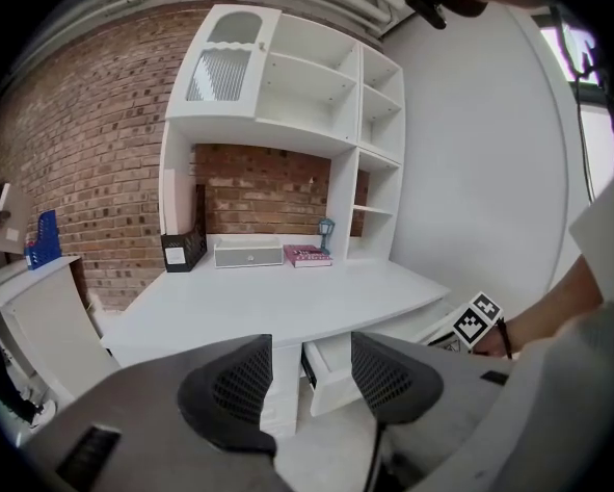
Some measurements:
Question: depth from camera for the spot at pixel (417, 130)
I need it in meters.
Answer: approximately 0.715 meters

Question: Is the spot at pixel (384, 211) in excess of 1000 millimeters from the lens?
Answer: no

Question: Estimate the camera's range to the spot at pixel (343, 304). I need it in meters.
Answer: approximately 0.369 meters

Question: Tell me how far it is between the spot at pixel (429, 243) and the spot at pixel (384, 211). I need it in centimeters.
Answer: approximately 32.9 centimeters

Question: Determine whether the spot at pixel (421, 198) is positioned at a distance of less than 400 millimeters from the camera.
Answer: no

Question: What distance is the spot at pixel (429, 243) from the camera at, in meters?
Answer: approximately 0.722 meters

